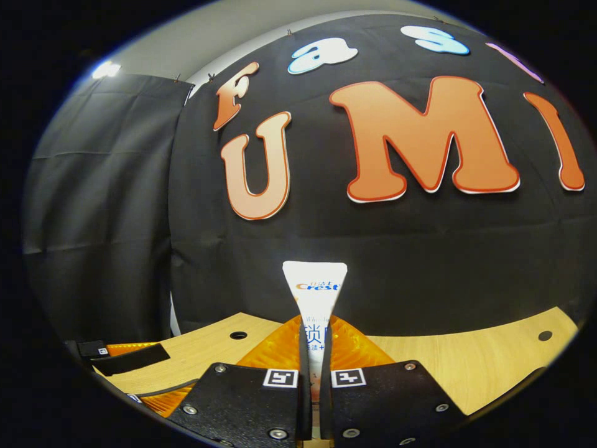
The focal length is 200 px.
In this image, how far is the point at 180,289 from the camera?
2.233 ft

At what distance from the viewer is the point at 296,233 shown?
19.16 inches

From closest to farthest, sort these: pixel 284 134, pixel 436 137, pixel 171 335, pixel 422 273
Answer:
pixel 436 137 < pixel 422 273 < pixel 284 134 < pixel 171 335

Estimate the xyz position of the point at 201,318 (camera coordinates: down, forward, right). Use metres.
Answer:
(0.438, 0.674, -0.411)

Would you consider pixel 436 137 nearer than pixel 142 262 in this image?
Yes

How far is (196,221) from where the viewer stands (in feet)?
2.26

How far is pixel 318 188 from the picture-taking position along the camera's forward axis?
0.43 m

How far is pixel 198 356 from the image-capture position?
0.38 m

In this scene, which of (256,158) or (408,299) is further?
(256,158)

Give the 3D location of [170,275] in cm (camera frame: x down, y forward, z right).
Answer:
(23.6, 68.5, -53.9)

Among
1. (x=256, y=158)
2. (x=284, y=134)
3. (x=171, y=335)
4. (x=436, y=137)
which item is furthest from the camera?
(x=171, y=335)

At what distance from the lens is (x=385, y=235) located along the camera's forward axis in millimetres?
367

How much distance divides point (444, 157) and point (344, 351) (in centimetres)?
37.2

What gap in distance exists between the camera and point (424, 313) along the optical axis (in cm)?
33.9

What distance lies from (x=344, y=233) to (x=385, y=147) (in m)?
0.22

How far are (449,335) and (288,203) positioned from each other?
0.58 metres

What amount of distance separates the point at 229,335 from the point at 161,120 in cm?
110.4

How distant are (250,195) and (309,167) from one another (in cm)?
21.2

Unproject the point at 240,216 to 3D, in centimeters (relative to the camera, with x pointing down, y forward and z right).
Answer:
(-2.6, 60.3, -18.2)

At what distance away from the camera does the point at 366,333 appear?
0.43 metres

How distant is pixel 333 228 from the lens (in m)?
0.43

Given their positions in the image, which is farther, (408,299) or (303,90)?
(303,90)

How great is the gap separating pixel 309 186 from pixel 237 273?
0.42 metres
